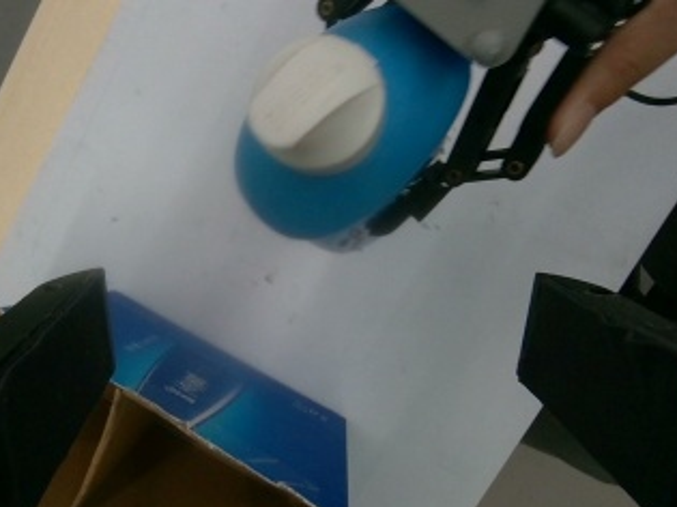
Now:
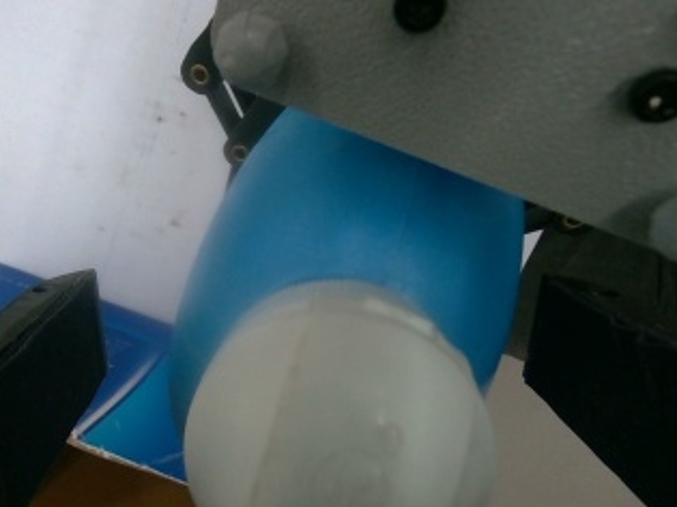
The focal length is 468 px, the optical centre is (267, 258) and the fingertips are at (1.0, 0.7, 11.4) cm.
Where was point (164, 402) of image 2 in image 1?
[254, 417]
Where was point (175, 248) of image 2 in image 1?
[265, 300]
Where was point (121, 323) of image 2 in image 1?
[214, 357]
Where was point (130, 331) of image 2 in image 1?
[221, 365]
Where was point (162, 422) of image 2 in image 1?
[253, 432]
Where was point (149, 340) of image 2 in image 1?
[238, 374]
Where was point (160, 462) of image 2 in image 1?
[252, 462]
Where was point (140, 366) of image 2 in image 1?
[231, 389]
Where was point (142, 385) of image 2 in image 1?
[235, 402]
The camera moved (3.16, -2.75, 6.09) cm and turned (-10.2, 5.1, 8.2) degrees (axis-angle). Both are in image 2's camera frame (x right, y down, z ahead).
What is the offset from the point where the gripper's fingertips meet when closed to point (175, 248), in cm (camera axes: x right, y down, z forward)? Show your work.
Match in image 1: (265, 300)
Lens distortion: small
Corrected for the turn = (265, 300) rotated by (10.2, -5.1, -8.2) degrees = (223, 220)
Shift in x = 223 − 175 = 48 px
Pixels from centre = 223 − 267 = -44 px
Depth = (focal length × move right − pixels from centre × move ahead) / shift = (468 × 3.16 − (-44) × 6.09) / 48 = (1478.88 − (-267.96)) / 48 = 1746.84 / 48 = 36.4 cm
Right of the camera = (x − centre x) × depth / focal length = (175 − 267) × 36.4 / 468 = -7.2 cm
Down from the camera = (y − centre y) × depth / focal length = (248 − 258) × 36.4 / 468 = -0.8 cm
Offset = (right, down, depth) − fingertips = (-7.2, -0.8, 36.4) − (1.0, 0.7, 11.4) = (-8.2, -1.5, 25.0) cm
Would closing now pinch that exact spot? no
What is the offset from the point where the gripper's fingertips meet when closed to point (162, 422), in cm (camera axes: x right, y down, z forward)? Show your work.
Match in image 1: (253, 432)
Lens distortion: small
Corrected for the turn = (253, 432) rotated by (10.2, -5.1, -8.2) degrees = (231, 346)
Shift in y = 346 − 422 = -76 px
Pixels from centre = 346 − 258 = 88 px
Depth = (focal length × move down − pixels from centre × move ahead) / shift = (468 × (-2.75) − 88 × 6.09) / (-76) = (-1287 − 535.92) / (-76) = -1822.92 / (-76) = 24.0 cm
Right of the camera = (x − centre x) × depth / focal length = (162 − 267) × 24.0 / 468 = -5.4 cm
Down from the camera = (y − centre y) × depth / focal length = (422 − 258) × 24.0 / 468 = 8.4 cm
Offset = (right, down, depth) − fingertips = (-5.4, 8.4, 24.0) − (1.0, 0.7, 11.4) = (-6.4, 7.7, 12.6) cm
Would closing now pinch that exact spot? no
